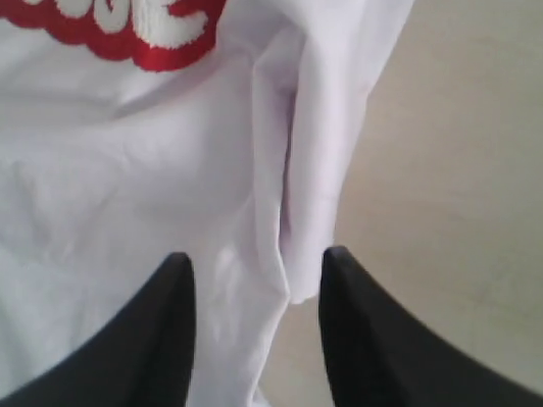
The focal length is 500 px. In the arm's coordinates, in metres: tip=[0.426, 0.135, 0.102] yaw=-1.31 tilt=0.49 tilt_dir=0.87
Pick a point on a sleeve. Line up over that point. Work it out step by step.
Sleeve: pixel (326, 133)
Going straight down, the gripper lands at: (320, 243)
Gap right in the image ≈ 0.002 m
Gap up in the image ≈ 0.047 m
Image right, in the arm's axes = (cos(yaw), sin(yaw)) = (cos(-1.31), sin(-1.31)) = (0.258, -0.966)
Image up, in the arm's axes = (-sin(yaw), cos(yaw)) = (0.966, 0.258)
Move = gap right × image right + gap up × image up = 0.002 × (0.258, -0.966) + 0.047 × (0.966, 0.258) = (0.046, 0.010) m
Goal = tip + move = (0.426, 0.135) + (0.046, 0.010) = (0.472, 0.145) m
Distance to move = √(0.046² + 0.010²) = 0.047 m
Lined up already (within 0.02 m)? 0.047 ≥ 0.02, so no
